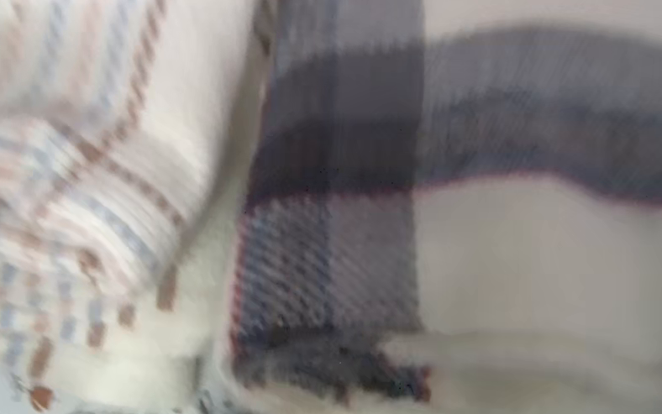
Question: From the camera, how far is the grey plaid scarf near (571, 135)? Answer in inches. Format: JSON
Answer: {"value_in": 7.2}

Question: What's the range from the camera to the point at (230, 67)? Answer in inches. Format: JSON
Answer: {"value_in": 7.2}

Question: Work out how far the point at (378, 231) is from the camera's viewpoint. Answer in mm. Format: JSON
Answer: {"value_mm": 162}

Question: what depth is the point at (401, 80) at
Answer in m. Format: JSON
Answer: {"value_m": 0.179}

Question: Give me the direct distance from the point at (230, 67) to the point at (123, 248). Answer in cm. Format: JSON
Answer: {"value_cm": 6.6}

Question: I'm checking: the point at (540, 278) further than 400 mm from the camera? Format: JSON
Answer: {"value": false}

